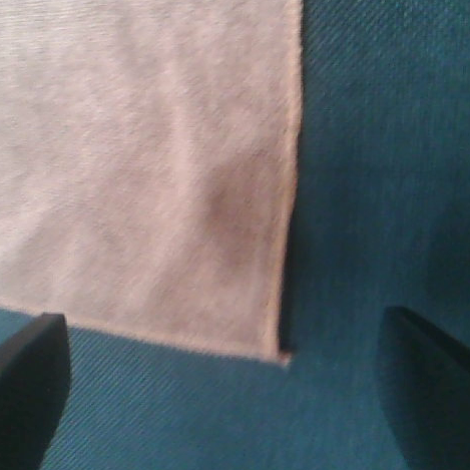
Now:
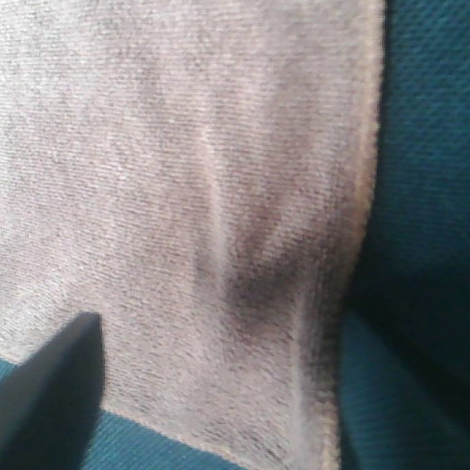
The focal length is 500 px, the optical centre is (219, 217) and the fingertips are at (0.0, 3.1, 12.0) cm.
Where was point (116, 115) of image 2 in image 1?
[93, 59]
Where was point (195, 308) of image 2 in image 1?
[157, 218]
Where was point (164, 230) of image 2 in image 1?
[132, 154]
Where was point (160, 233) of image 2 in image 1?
[128, 157]
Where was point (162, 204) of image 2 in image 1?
[132, 130]
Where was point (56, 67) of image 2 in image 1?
[38, 23]
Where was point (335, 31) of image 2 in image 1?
out of view
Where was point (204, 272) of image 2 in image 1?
[167, 183]
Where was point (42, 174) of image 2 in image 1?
[19, 117]
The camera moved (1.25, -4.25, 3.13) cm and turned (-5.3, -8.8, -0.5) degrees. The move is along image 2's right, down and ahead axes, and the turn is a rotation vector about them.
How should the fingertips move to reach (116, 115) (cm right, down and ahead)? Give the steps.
In image 1: (93, 59)
Lens distortion: small
With the camera's turn undone = (93, 59) rotated by (5.3, 8.8, 0.5) degrees = (171, 11)
Disparity in y = 11 − 115 = -104 px
Pixels from centre = 11 − 217 = -206 px
Depth = (focal length × move down − pixels from centre × move ahead) ÷ disparity = (500 × (-4.25) − (-206) × 3.13) ÷ (-104) = (-2125 − (-644.78)) ÷ (-104) = -1480.22 ÷ (-104) = 14.2 cm
Right of the camera = (x − centre x) × depth ÷ focal length = (116 − 219) × 14.2 ÷ 500 = -2.9 cm
Down from the camera = (y − centre y) × depth ÷ focal length = (115 − 217) × 14.2 ÷ 500 = -2.9 cm
Offset = (right, down, depth) − fingertips = (-2.9, -2.9, 14.2) − (0.0, 3.1, 12.0) = (-2.9, -6.0, 2.2) cm
Between the fingers? no
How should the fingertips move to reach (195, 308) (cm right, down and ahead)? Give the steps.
In image 1: (157, 218)
Lens distortion: small
With the camera's turn undone = (157, 218) rotated by (5.3, 8.8, 0.5) degrees = (234, 171)
Disparity in y = 171 − 308 = -137 px
Pixels from centre = 171 − 217 = -46 px
Depth = (focal length × move down − pixels from centre × move ahead) ÷ disparity = (500 × (-4.25) − (-46) × 3.13) ÷ (-137) = (-2125 − (-143.98)) ÷ (-137) = -1981.02 ÷ (-137) = 14.5 cm
Right of the camera = (x − centre x) × depth ÷ focal length = (195 − 219) × 14.5 ÷ 500 = -0.7 cm
Down from the camera = (y − centre y) × depth ÷ focal length = (308 − 217) × 14.5 ÷ 500 = 2.6 cm
Offset = (right, down, depth) − fingertips = (-0.7, 2.6, 14.5) − (0.0, 3.1, 12.0) = (-0.7, -0.5, 2.5) cm
Between the fingers? no
